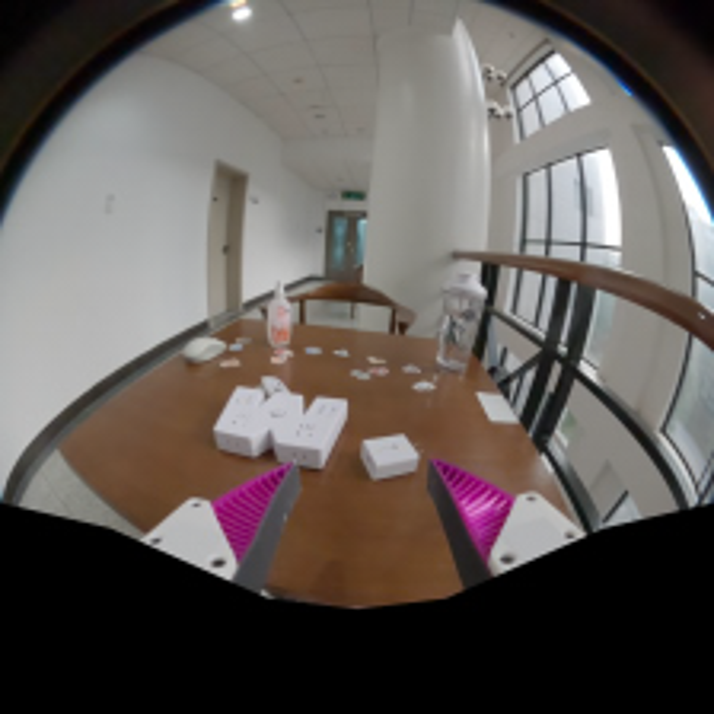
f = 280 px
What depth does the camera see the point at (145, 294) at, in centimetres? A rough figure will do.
Maybe 191 centimetres.

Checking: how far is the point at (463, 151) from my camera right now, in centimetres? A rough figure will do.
Its depth is about 127 centimetres.

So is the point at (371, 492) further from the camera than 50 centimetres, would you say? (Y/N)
N.

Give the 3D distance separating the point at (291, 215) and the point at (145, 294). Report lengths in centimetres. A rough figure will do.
roughly 432 centimetres

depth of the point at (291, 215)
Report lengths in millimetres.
5397 millimetres or so.

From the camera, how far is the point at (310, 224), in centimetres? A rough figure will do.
Estimated at 687 centimetres.

